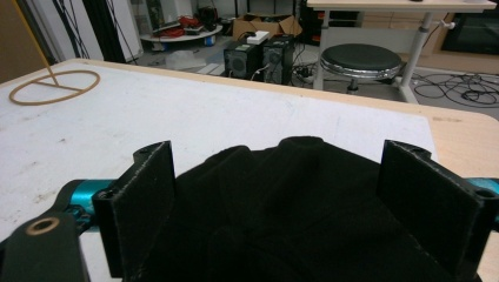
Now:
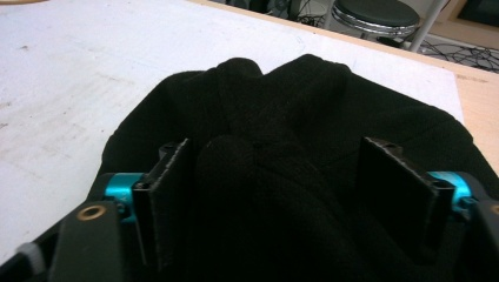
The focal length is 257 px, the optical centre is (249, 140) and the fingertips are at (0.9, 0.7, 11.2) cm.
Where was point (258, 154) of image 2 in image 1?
[247, 237]
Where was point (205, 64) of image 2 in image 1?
[210, 137]
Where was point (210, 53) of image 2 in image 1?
[213, 127]
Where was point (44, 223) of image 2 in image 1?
out of view
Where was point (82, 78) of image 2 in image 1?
[110, 162]
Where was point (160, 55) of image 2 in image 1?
[172, 134]
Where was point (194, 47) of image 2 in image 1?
[200, 123]
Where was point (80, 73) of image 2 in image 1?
[108, 158]
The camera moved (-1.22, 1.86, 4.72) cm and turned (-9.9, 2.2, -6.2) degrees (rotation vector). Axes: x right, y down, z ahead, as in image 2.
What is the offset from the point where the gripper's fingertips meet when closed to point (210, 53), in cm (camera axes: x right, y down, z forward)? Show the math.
Match in image 1: (213, 127)
Lens distortion: small
Corrected for the turn = (213, 127) rotated by (9.9, -2.2, 6.2) degrees = (206, 77)
Disparity in y = 77 − 53 = 24 px
Pixels from centre = 77 − 140 = -63 px
Depth = (focal length × move down − pixels from centre × move ahead) / disparity = (257 × 1.86 − (-63) × 4.72) / 24 = (478.02 − (-297.36)) / 24 = 775.38 / 24 = 32.3 cm
Right of the camera ≈ -4.9 cm
Down from the camera ≈ -11.1 cm
From the fingertips = (right, down, depth) − fingertips = (-4.9, -11.1, 32.3) − (0.9, 0.7, 11.2) = (-5.8, -11.8, 21.1) cm
Between the fingers? no
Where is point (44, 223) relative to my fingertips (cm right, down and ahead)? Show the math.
Match in image 1: out of view, so can't triangulate
Depth ≈ 16.1 cm
Right of the camera ≈ -13.0 cm
Down from the camera ≈ 5.3 cm
From the fingertips = (right, down, depth) − fingertips = (-13.0, 5.3, 16.1) − (0.9, 0.7, 11.2) = (-13.9, 4.6, 4.9) cm
Between the fingers? no
